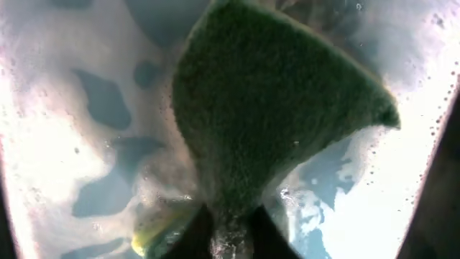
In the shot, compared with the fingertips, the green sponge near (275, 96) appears higher.
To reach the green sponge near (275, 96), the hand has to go right.
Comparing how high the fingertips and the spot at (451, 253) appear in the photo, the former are higher.
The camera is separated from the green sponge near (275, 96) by 7.4 cm.
